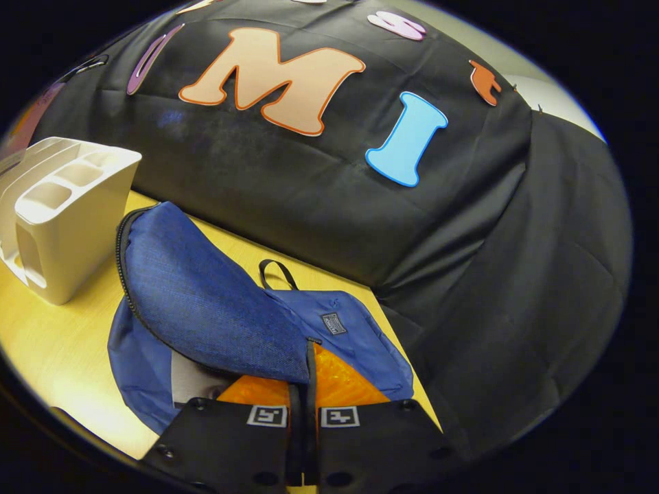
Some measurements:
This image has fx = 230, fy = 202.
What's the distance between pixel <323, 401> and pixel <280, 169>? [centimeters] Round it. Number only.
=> 51
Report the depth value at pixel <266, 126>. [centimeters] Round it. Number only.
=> 42
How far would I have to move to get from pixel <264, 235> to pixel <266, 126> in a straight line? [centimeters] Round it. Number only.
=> 32
